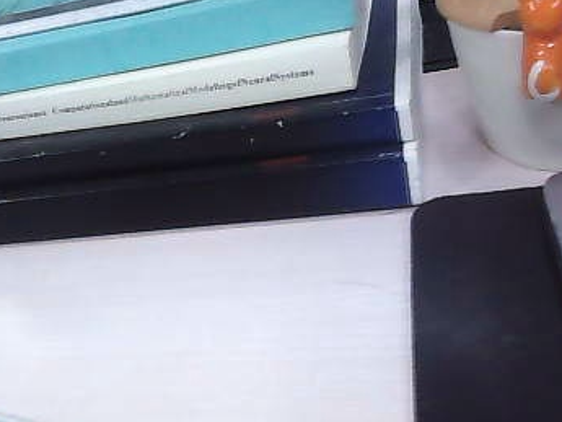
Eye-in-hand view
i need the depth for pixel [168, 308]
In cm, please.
32.9 centimetres
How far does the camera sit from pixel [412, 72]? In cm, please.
37.3 centimetres
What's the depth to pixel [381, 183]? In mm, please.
350 millimetres
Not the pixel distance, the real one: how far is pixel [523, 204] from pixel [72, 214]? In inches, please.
8.7 inches
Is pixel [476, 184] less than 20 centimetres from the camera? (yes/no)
No
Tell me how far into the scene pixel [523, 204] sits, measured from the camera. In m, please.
0.332 metres
